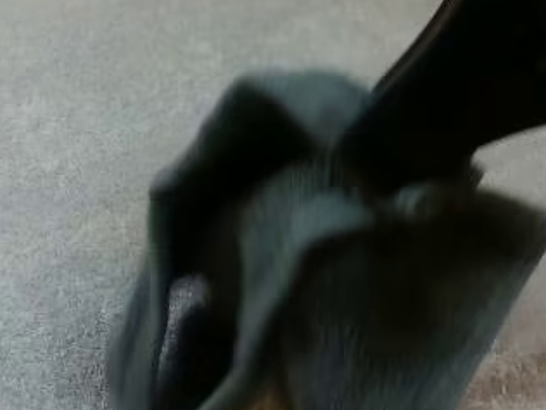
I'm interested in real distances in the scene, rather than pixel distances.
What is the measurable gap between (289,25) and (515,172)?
0.747 feet

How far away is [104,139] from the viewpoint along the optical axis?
2.078 feet

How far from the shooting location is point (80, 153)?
2.028 ft

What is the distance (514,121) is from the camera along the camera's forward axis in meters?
0.330

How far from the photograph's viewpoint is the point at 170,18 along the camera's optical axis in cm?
74.9

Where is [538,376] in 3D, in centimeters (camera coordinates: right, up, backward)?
(13.9, -9.0, -54.6)

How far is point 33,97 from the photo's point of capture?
2.108ft

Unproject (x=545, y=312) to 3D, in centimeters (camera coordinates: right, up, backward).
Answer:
(15.2, -6.0, -58.3)

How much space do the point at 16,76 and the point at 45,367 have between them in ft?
0.730

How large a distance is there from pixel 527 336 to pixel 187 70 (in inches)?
11.50

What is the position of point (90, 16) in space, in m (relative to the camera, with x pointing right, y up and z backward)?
(-0.123, 0.127, -0.722)

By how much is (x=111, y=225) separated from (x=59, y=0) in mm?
215

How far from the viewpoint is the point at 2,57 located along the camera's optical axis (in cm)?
66.2

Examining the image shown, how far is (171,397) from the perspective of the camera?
43.5 cm

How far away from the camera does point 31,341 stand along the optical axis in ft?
1.668

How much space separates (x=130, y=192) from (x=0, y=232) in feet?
0.266

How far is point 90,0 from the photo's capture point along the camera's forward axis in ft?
2.416
